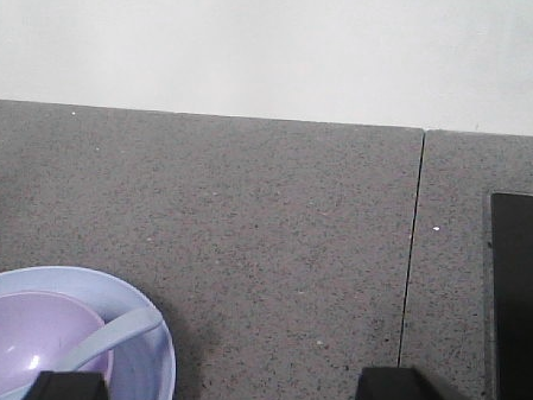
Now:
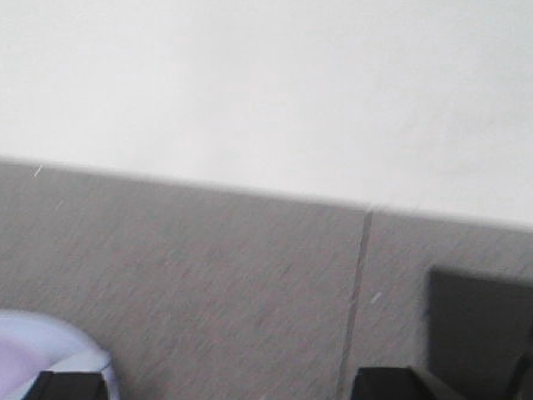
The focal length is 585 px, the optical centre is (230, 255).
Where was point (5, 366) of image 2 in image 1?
[63, 318]
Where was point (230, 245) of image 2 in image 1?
[277, 180]
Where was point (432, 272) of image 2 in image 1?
[494, 201]
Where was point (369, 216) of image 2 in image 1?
[425, 141]
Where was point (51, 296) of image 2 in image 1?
[100, 243]
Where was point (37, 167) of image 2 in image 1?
[72, 109]
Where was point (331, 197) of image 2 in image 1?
[382, 122]
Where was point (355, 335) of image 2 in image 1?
[415, 269]
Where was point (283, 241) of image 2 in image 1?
[332, 173]
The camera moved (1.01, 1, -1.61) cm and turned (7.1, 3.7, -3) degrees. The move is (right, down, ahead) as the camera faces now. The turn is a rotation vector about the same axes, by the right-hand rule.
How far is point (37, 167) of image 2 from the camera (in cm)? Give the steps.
Same point in image 1: (72, 109)
Lens distortion: small
With the camera's turn undone = (72, 109) rotated by (-7.1, -3.7, 3) degrees = (41, 173)
Parallax in y = 173 - 167 = 6 px, too small to triangulate
Estimated depth ≈ 73.0 cm
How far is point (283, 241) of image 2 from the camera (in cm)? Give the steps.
Same point in image 1: (332, 173)
Lens distortion: small
With the camera's turn undone = (332, 173) rotated by (-7.1, -3.7, 3) degrees = (295, 251)
Parallax in x = 295 - 283 = 12 px
Pixels from centre = 295 - 230 = 65 px
Depth = (focal length · move right - pixels from centre · move ahead) / parallax = (585 · 1.01 - 65 · (-1.61)) / 12 = (590.85 - (-104.65)) / 12 = 695.5 / 12 = 58.0 cm
